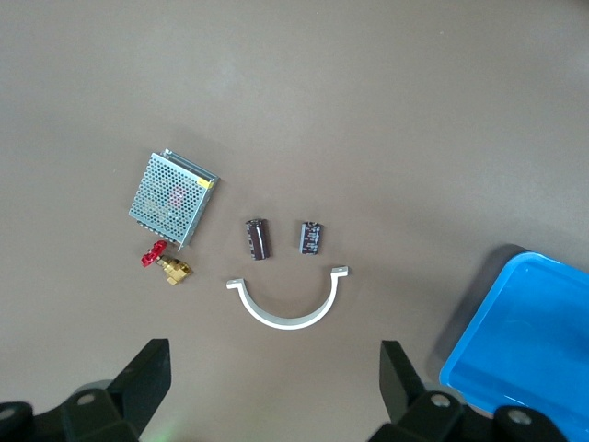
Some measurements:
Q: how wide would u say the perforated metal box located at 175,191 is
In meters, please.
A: Approx. 0.106 m.
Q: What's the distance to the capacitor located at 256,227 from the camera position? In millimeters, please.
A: Approx. 561 mm.
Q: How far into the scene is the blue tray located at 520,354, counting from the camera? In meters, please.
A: Approx. 0.578 m.
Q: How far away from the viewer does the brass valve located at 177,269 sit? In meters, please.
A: Approx. 0.591 m.
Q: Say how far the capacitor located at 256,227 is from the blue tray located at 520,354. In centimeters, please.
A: Approx. 47.7 cm.
